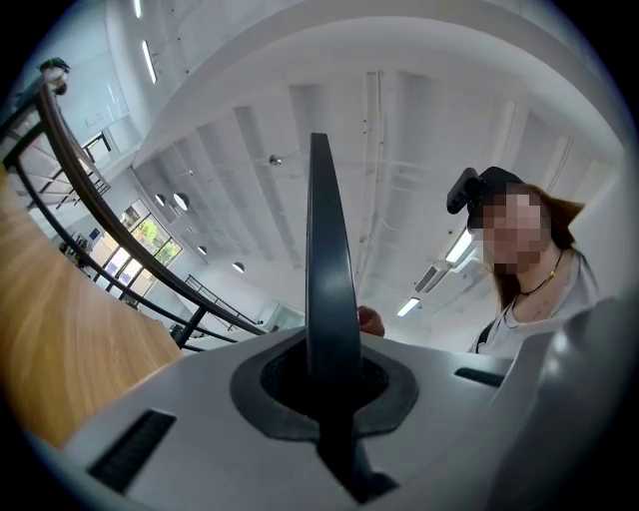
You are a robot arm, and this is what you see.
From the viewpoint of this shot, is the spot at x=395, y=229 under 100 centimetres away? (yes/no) No.
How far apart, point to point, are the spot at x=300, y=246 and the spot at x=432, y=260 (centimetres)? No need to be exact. Best guess: 370 centimetres.
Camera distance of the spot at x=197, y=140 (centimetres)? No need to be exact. Estimated at 290 centimetres.
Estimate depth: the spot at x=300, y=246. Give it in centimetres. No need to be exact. About 486 centimetres.
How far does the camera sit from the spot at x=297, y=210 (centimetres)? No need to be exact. Looks like 371 centimetres.
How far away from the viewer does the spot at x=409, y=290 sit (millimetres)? Estimated at 3874 millimetres.
